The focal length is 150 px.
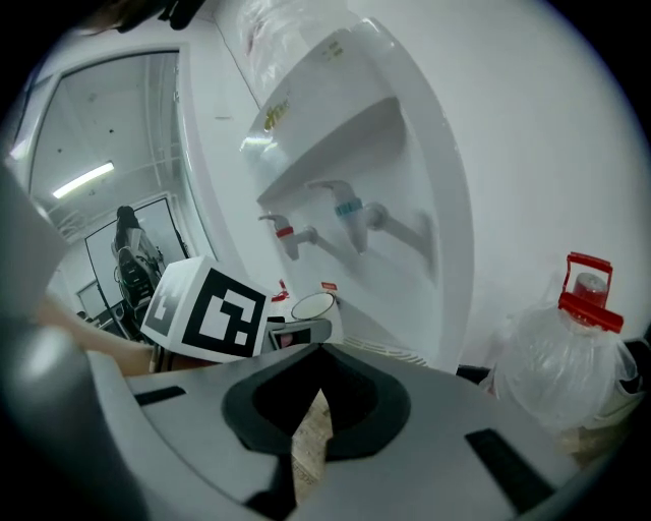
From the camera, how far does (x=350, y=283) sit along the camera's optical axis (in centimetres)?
21.7

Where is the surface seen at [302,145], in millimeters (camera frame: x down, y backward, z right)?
(-119, -133, -23)

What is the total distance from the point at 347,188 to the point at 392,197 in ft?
0.14

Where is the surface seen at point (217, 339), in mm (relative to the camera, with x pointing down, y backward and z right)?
(49, -80, -69)

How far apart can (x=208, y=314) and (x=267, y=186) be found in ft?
0.60

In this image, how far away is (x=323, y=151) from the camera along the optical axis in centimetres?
12.9

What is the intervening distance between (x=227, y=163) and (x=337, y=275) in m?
0.76

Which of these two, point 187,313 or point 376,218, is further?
point 376,218

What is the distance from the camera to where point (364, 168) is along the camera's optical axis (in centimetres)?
12.6

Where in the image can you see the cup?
(311, 306)

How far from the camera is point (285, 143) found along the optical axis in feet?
0.47

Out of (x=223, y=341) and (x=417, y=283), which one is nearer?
(x=223, y=341)

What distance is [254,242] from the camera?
66.8 centimetres

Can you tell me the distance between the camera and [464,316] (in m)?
0.12

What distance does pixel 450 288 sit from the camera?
0.12 m

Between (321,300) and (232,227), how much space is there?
576 millimetres

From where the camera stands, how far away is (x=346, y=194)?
11.7 cm

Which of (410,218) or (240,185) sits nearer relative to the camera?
(410,218)
